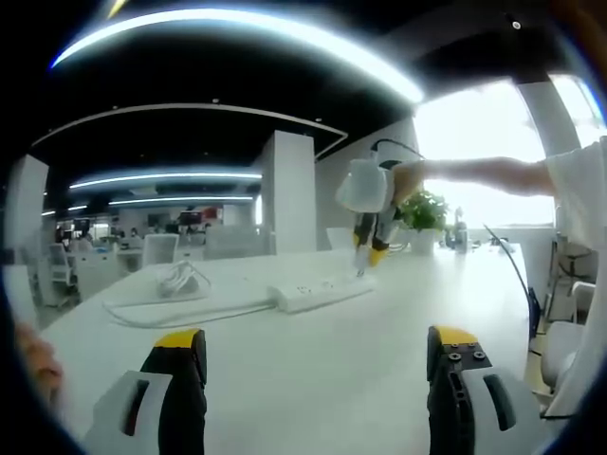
- the point at (x=367, y=107) camera depth: 2341 millimeters
- distance the point at (x=437, y=340) to the point at (x=363, y=267): 305 millimeters
- estimated 3D distance, the strip at (x=322, y=291) to the point at (x=231, y=212): 4793 millimeters
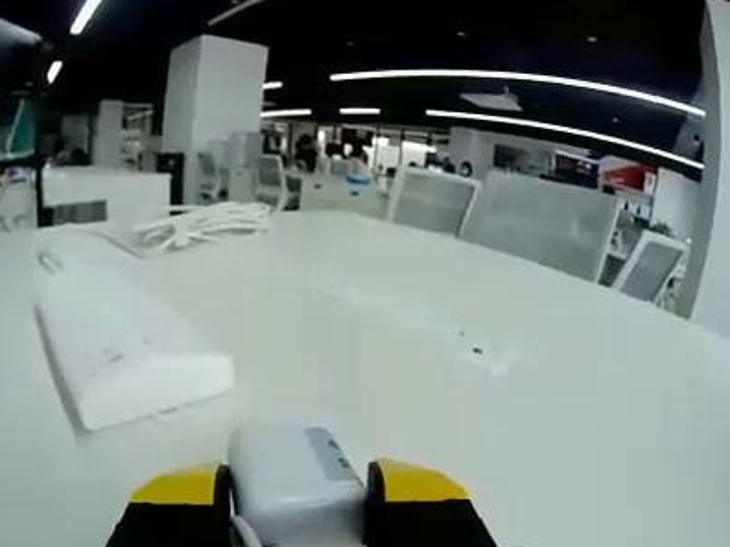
- the desk at (x=598, y=448) camera depth: 204 millimeters
- distance the desk at (x=598, y=448) to the power strip at (x=122, y=349): 295 millimeters
- estimated 3D distance, the point at (x=122, y=227) to the charger at (x=295, y=476): 676 millimeters
